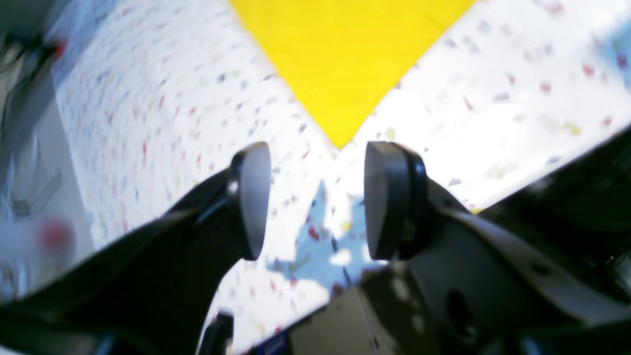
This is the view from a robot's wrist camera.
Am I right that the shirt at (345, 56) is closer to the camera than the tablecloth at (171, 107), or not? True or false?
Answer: true
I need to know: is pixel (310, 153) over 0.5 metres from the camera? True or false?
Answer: false
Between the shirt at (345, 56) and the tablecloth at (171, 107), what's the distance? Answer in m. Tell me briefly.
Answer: The estimated distance from the tablecloth at (171, 107) to the shirt at (345, 56) is 0.249 metres.
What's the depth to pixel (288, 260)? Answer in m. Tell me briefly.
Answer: From the viewpoint of this photo, pixel (288, 260) is 0.277 metres away.
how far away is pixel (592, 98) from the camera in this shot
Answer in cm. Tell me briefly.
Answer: The range from the camera to pixel (592, 98) is 17.7 centimetres.
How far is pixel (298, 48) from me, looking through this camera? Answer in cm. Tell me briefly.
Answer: The z-distance from the camera to pixel (298, 48) is 29.4 centimetres.
